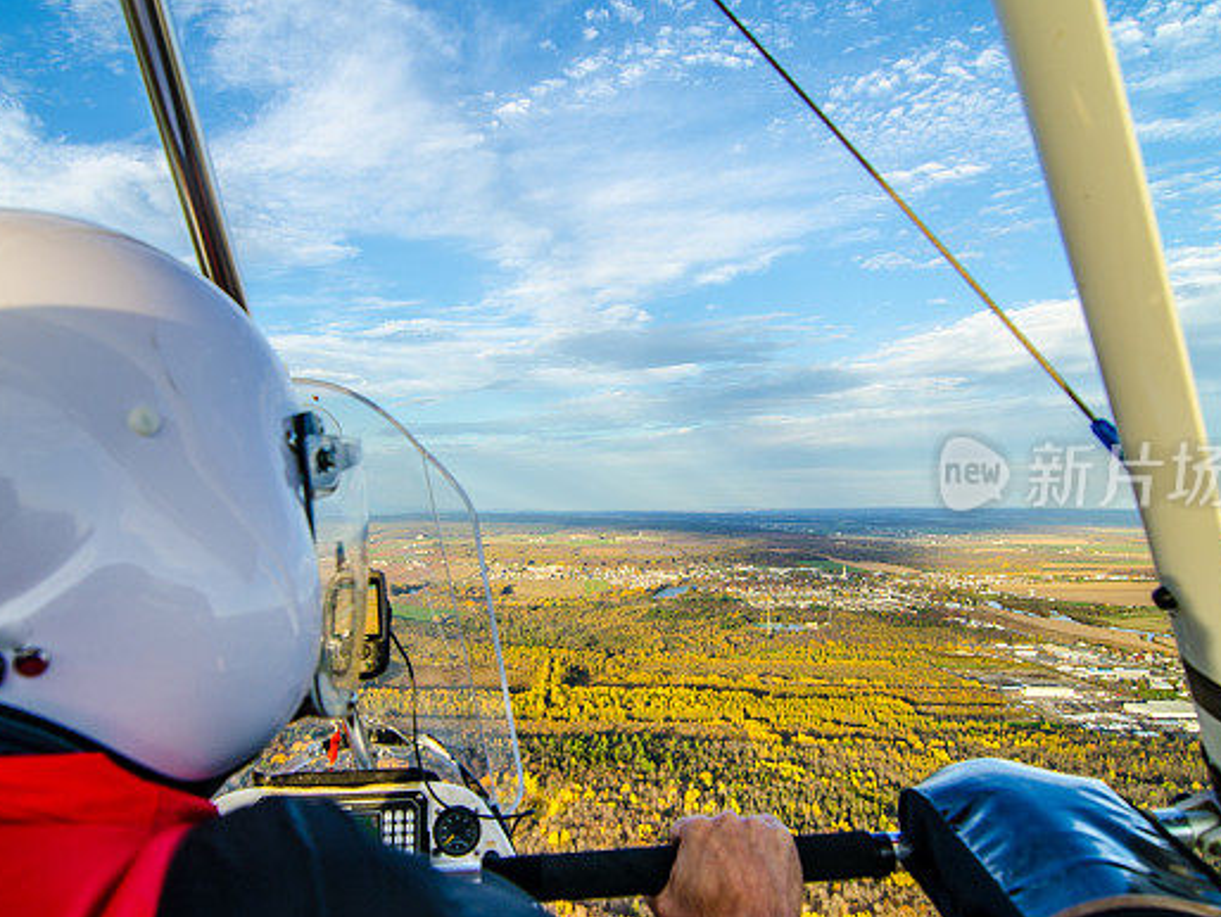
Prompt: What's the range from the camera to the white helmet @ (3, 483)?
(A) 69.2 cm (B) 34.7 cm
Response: B

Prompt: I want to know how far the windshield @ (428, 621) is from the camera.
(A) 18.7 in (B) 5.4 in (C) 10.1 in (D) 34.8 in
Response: D

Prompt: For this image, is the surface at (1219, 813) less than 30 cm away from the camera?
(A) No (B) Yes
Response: A

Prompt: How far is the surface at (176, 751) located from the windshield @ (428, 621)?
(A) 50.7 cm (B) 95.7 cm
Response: A

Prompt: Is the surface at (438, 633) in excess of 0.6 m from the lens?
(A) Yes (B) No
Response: A

